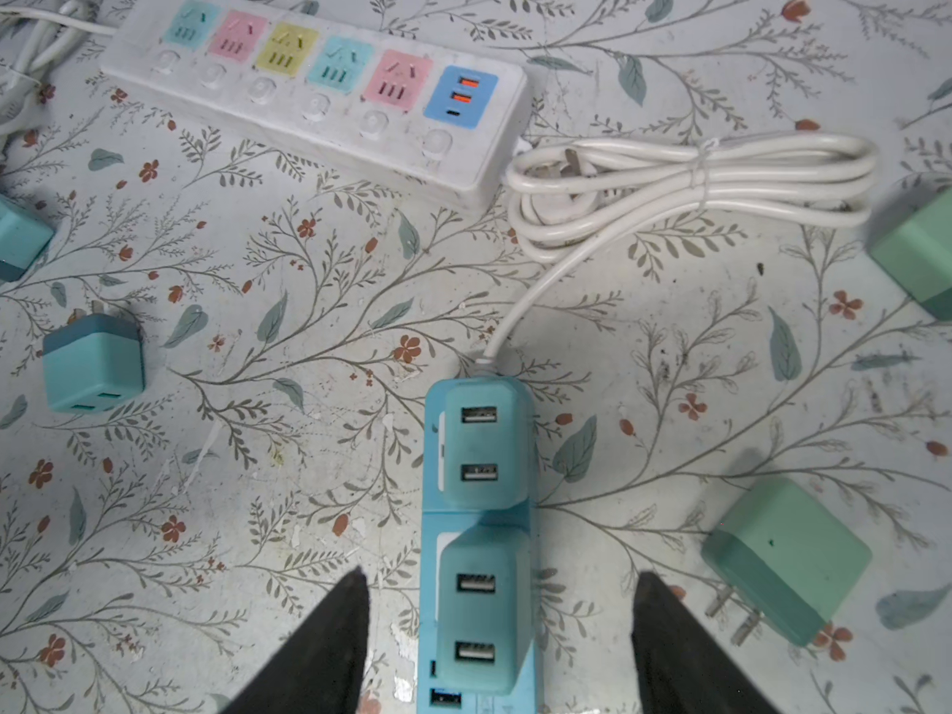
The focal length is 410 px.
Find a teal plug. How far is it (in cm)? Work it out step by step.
Location: (95, 379)
Edges: (88, 315), (98, 412)
Size in pixels = sqrt((98 - 88)**2 + (412 - 315)**2) = 98 px
Physical size ~ 5.5 cm
Depth = focal length * physical size / size in pixels = 410 * 5.5 / 98 = 23.0 cm
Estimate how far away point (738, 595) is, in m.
0.181
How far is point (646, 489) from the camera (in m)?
0.197
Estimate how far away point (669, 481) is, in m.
0.197
